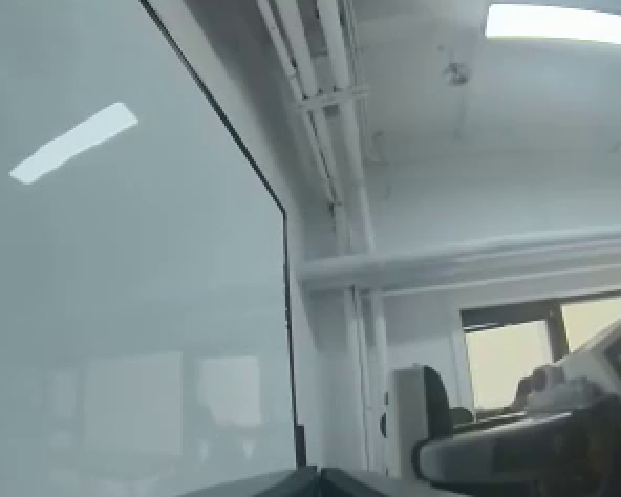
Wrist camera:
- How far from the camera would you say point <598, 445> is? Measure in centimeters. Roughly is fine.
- Roughly 12 centimeters
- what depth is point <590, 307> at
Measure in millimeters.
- Roughly 2412 millimeters
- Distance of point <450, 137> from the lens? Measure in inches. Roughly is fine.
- Roughly 115 inches
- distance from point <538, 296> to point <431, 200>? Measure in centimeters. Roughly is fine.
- Roughly 129 centimeters
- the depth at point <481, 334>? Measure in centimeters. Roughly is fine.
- Roughly 244 centimeters
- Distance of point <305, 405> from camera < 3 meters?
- Yes
